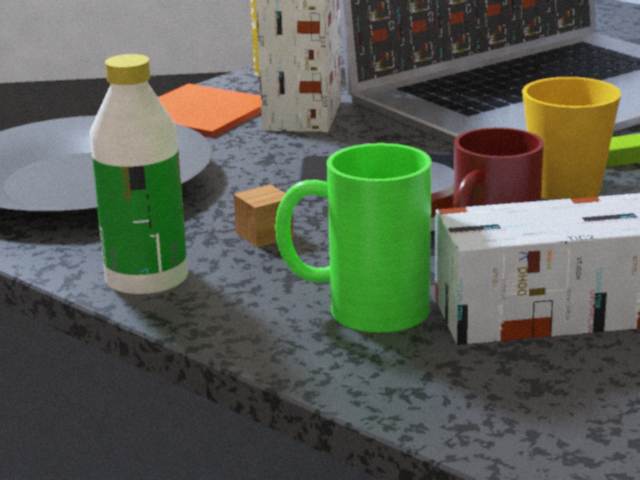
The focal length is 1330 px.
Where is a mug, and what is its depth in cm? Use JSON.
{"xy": [371, 235], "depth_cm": 86.8}
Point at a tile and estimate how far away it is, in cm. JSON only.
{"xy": [210, 108], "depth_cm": 131.8}
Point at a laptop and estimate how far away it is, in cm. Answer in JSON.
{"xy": [476, 59], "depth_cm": 142.1}
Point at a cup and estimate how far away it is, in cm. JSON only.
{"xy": [572, 132], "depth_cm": 105.9}
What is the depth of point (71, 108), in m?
3.791
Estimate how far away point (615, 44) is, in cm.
146.7
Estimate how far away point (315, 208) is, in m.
1.097
